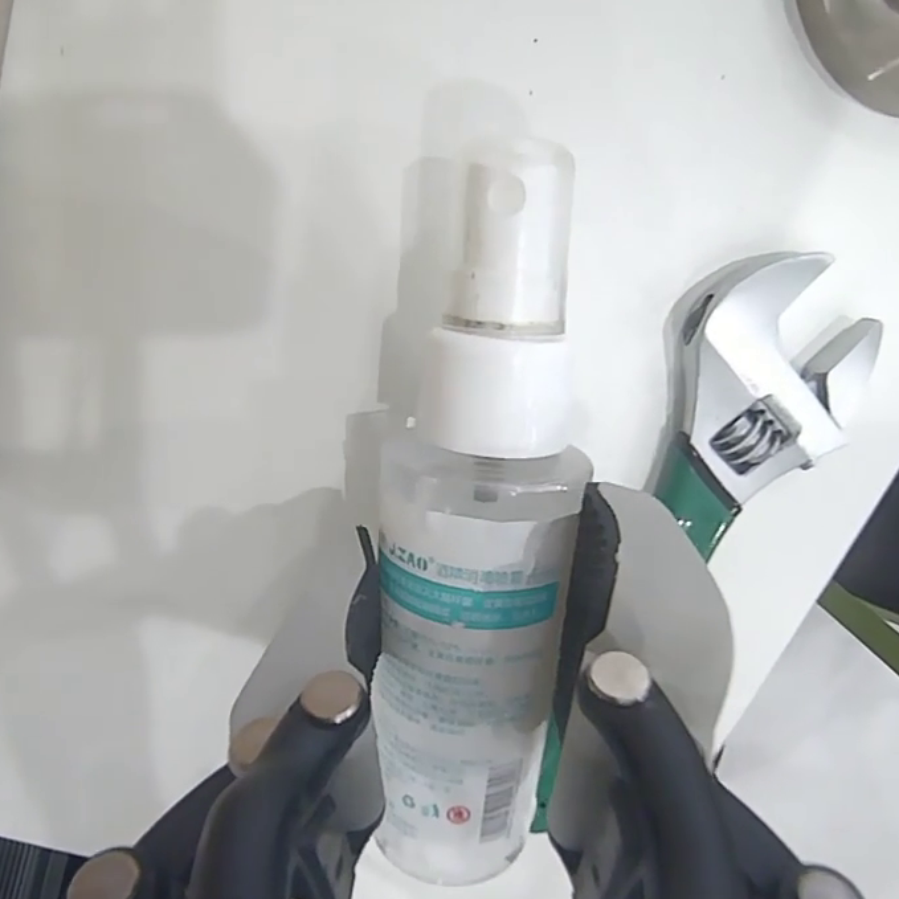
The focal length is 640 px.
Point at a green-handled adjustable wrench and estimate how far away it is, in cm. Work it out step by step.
Location: (761, 413)
Endpoints: (678, 302), (814, 462)
Size in pixels = √((814 - 678)² + (462 - 302)²) = 210 px
True size ≈ 4.3 cm
Distance from the camera = focal length × true size / size in pixels = 640 × 4.3 / 210 = 13.1 cm
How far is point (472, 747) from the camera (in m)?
0.118
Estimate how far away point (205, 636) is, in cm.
15.5
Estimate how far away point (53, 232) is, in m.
0.118
